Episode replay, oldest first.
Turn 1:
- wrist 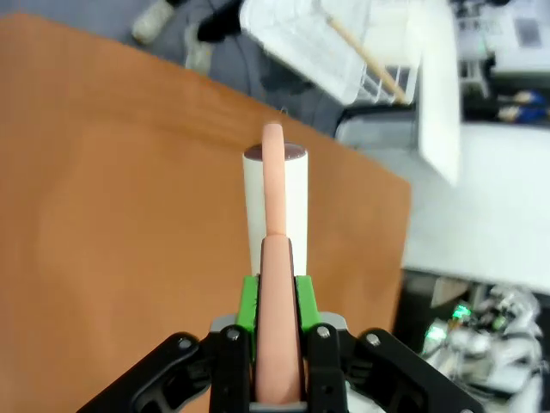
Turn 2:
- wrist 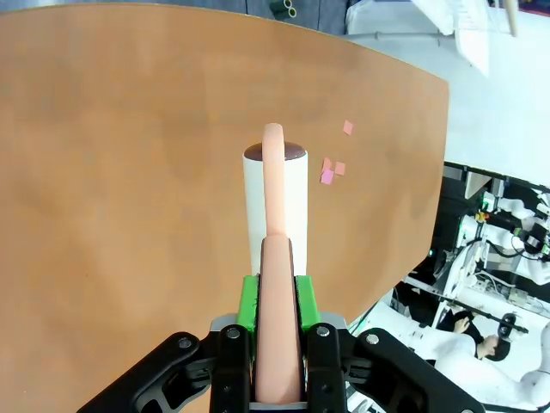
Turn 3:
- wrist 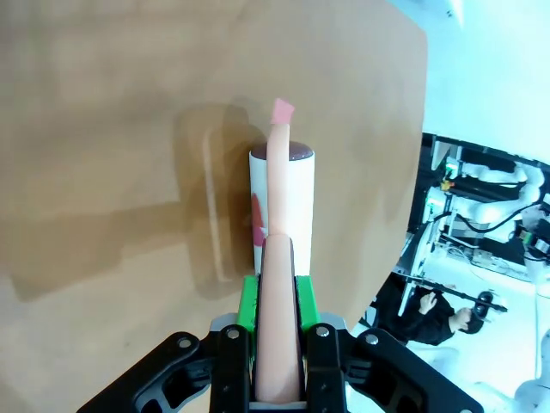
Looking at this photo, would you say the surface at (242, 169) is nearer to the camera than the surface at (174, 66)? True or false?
False
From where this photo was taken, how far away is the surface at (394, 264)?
29.4 inches
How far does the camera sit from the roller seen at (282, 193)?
6.2 inches
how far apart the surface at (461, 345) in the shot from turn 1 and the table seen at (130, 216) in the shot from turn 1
78.1 inches
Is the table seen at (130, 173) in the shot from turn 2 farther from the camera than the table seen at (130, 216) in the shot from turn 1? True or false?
False
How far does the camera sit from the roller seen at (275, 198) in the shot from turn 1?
6.0 inches
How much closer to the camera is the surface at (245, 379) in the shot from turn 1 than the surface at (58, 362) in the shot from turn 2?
6.6 inches
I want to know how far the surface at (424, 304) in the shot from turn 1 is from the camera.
68.8 inches
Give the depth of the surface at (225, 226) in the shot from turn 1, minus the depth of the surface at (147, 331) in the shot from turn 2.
6.8 inches
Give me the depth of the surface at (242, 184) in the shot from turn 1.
20.2 inches
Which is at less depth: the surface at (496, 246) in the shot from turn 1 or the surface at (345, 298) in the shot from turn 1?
The surface at (345, 298) in the shot from turn 1
